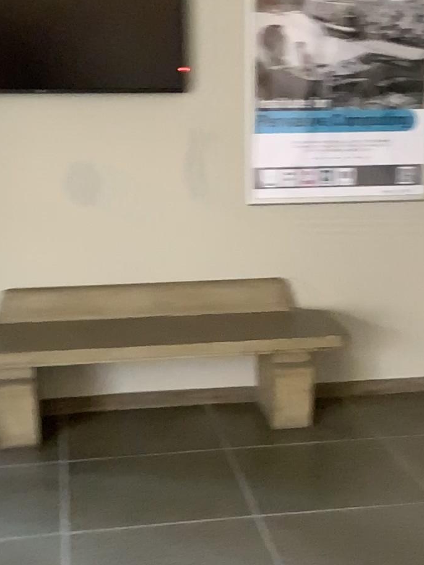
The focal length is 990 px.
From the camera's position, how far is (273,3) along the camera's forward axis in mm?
4489

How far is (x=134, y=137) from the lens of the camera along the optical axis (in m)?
4.54

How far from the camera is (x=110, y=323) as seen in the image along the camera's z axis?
4279 millimetres

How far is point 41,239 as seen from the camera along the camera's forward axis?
4.57 m

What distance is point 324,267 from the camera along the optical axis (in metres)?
4.80

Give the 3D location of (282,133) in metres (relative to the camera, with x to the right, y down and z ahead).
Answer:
(0.33, -0.69, 4.62)

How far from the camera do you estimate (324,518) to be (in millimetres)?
3515

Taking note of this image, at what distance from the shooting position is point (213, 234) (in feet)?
15.3

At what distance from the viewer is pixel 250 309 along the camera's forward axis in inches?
176

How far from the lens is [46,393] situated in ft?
15.1
